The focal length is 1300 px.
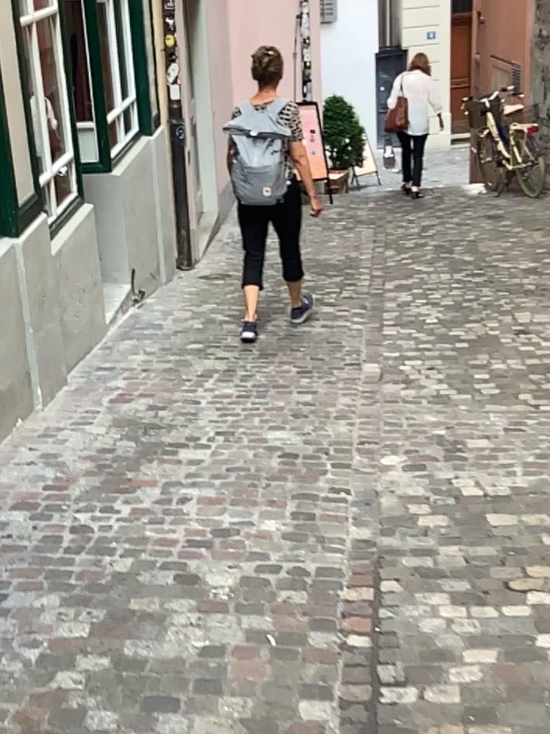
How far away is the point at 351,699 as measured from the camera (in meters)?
3.06

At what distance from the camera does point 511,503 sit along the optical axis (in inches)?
173

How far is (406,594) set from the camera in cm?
367

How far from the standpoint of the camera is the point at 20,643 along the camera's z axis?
3.31m

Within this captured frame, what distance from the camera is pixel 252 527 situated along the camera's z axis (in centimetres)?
416
